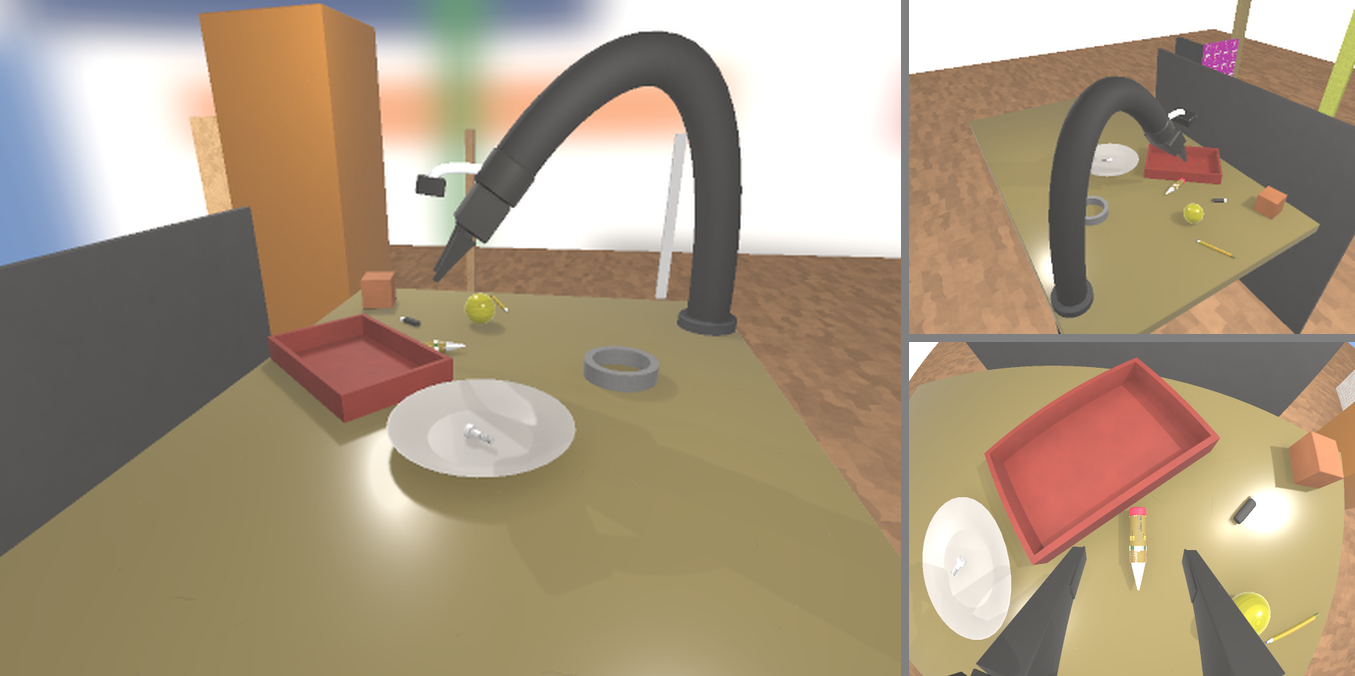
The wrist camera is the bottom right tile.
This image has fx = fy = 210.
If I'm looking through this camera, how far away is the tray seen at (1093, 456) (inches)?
10 inches
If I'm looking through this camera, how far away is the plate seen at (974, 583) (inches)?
9 inches
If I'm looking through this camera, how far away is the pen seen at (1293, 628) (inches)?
8 inches
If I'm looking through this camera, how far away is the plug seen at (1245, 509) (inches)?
9 inches
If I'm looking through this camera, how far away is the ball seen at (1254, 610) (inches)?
7 inches
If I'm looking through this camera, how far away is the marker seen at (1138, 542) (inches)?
8 inches
